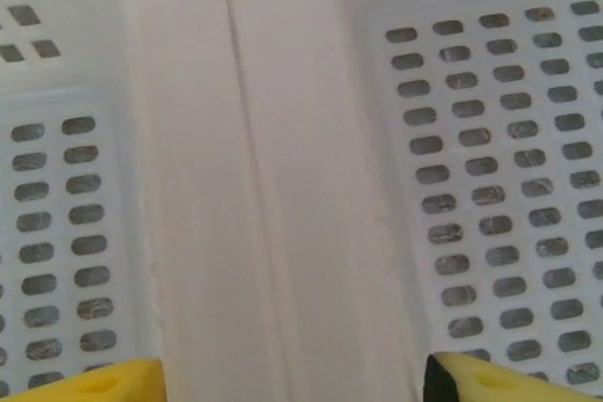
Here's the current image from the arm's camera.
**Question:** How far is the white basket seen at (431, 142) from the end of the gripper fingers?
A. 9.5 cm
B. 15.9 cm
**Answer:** A

